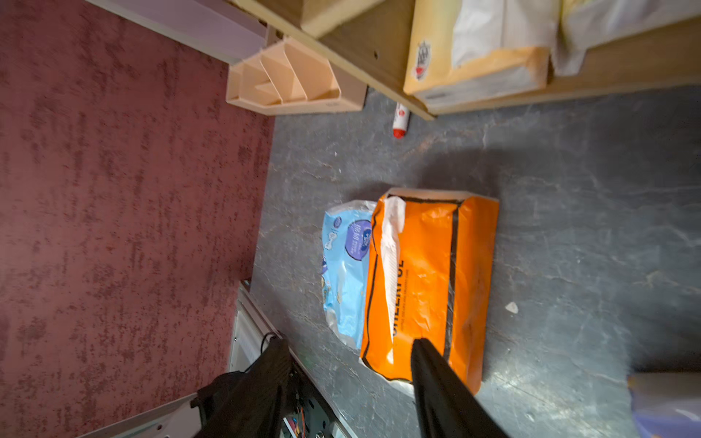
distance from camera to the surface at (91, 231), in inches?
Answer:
Approximately 17.6 in.
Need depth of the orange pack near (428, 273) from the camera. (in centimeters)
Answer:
18.0 cm.
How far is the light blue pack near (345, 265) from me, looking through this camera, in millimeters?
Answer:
I'd say 295 mm.
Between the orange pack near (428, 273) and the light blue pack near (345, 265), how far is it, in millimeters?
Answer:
That's roughly 131 mm.
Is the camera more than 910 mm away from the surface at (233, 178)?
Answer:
no
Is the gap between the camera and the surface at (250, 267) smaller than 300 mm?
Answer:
no
